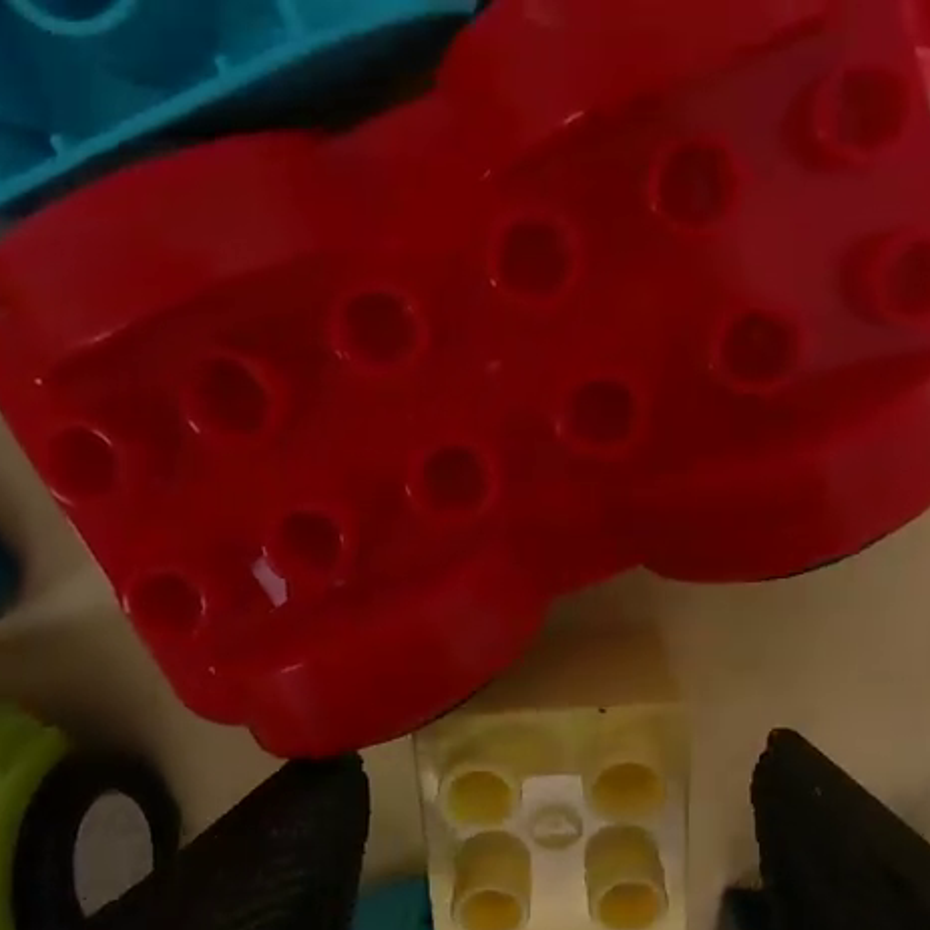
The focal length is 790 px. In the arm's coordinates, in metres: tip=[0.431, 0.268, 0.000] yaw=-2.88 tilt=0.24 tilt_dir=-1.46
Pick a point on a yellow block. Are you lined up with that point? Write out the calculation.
Yellow block: at (551, 756)
Spot straight below the gripper: (557, 774)
Gap right in the picture: about -0.001 m
Gap up in the picture: about 0.004 m
Picture right, in the arm's axes = (cos(yaw), sin(yaw)) = (cos(-2.88), sin(-2.88)) = (-0.966, -0.259)
Picture up, in the arm's axes = (-sin(yaw), cos(yaw)) = (0.259, -0.966)
Move = gap right * picture right + gap up * picture up = -0.001 * (-0.966, -0.259) + 0.004 * (0.259, -0.966) = (0.002, -0.004) m
New position = tip + move = (0.431, 0.268) + (0.002, -0.004) = (0.433, 0.264) m
Distance to move = sqrt(0.002^2 + (-0.004)^2) = 0.004 m
Lined up (within 0.02 m)? 0.004 < 0.02, so yes
